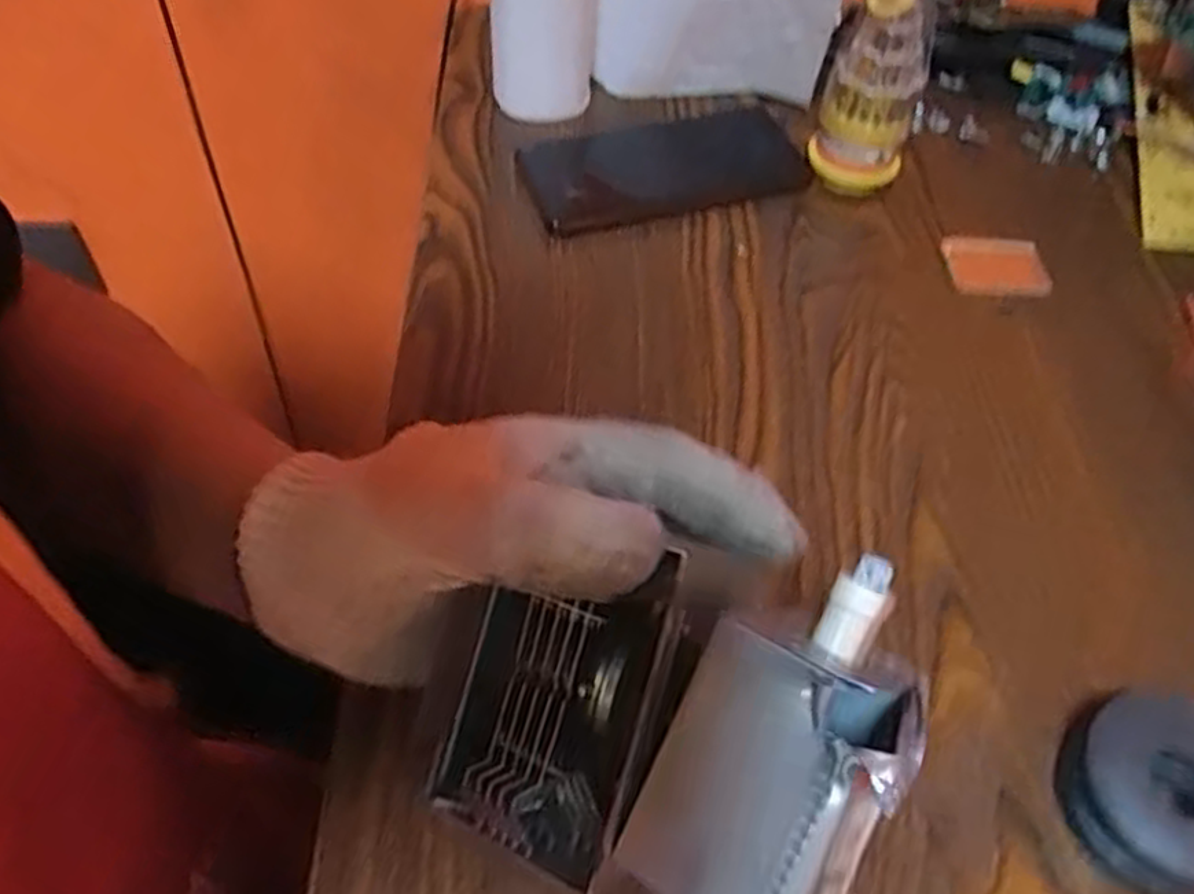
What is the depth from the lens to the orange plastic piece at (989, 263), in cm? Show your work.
Opposite edges: (944, 266), (1048, 272)
Physical span parallel to the image plane ≈ 5.5 cm
Apparent span = √((1048 − 944)² + (272 − 266)²) = 104 px
Focal length ≈ 940 px
Depth = focal length × physical span ÷ apparent span = 940 × 5.5 ÷ 104 = 49.7 cm
